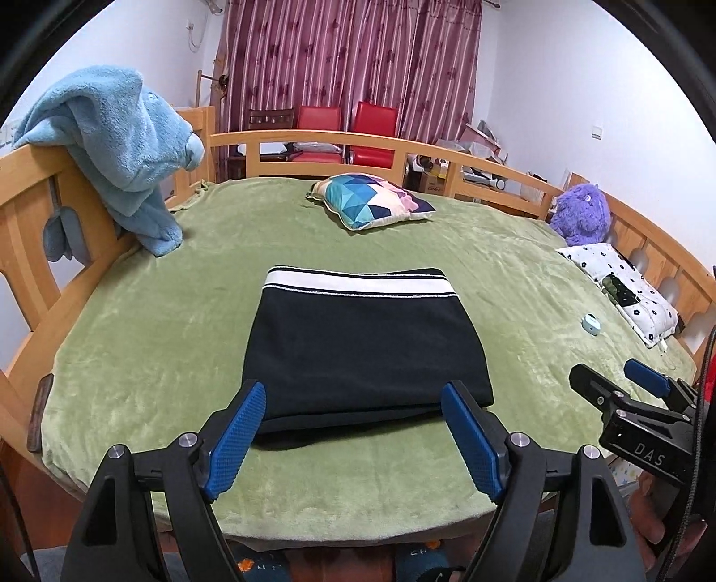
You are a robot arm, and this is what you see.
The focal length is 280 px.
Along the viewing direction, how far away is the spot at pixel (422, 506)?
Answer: 24.9 cm
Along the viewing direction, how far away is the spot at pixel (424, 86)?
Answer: 181.0 cm
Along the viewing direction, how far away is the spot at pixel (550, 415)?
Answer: 34.5 cm
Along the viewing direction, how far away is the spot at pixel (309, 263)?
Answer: 60.7 cm
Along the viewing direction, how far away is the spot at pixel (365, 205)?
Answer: 75.7 cm
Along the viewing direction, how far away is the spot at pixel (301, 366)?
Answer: 33.6 cm
